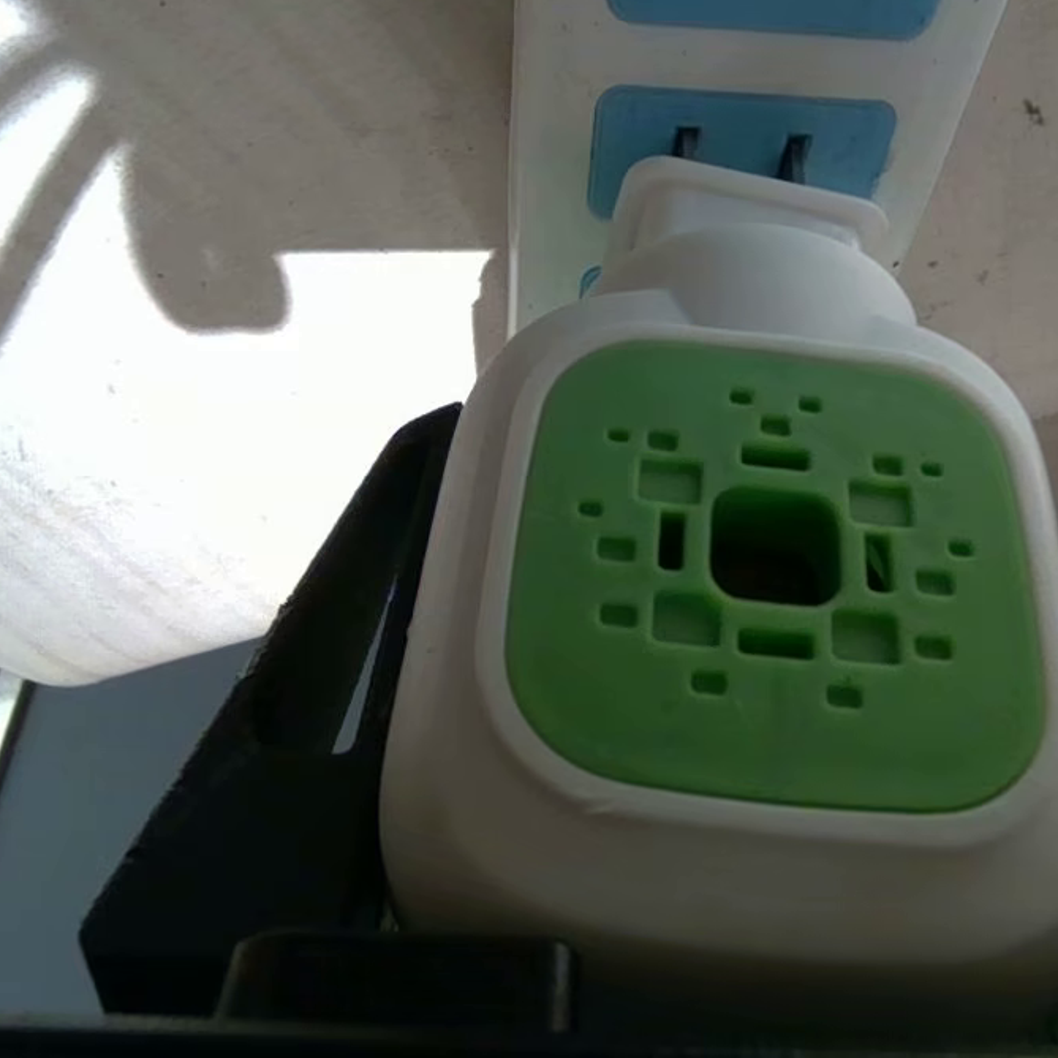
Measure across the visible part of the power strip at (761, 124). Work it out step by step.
Physical size ≈ 6.1 cm
Endpoints: (510, 124), (957, 124)
Size in the image = 957 - 510 = 447 px
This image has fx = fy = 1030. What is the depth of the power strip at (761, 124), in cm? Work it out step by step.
Distance from the camera = focal length * physical size / size in the image = 1030 * 6.1 / 447 = 14.1 cm
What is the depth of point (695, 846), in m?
0.069
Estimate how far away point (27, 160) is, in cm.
18.2
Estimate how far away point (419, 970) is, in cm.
6.3
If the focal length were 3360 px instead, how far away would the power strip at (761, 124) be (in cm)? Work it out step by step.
Distance from the camera = focal length * physical size / size in the image = 3360 * 6.1 / 447 = 45.9 cm
